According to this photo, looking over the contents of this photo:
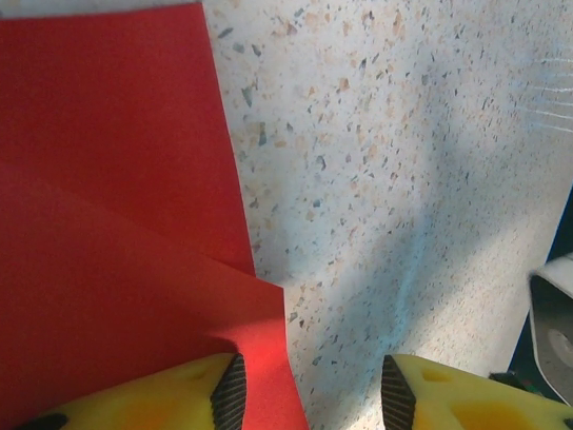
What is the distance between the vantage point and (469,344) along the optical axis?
0.296 metres

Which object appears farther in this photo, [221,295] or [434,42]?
[434,42]

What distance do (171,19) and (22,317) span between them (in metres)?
0.048

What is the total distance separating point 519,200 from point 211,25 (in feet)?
0.915

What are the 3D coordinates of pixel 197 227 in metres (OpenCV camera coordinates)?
(-0.016, 0.002, 0.077)

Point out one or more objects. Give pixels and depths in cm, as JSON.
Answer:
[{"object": "sheet", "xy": [96, 234], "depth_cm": 6.3}]

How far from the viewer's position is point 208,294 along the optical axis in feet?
0.268

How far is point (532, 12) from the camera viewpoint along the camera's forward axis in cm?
18.5

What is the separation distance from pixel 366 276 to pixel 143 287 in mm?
84

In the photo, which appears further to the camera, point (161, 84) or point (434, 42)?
point (434, 42)

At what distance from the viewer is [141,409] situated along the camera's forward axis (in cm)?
6.9

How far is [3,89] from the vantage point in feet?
0.165

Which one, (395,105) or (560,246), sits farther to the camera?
(560,246)

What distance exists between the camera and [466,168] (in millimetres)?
179

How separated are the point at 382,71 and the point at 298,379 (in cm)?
9.3

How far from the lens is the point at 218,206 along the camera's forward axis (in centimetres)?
8.0

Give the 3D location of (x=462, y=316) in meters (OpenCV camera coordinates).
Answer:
(0.114, 0.066, 0.257)

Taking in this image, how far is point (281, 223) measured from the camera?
3.81 inches
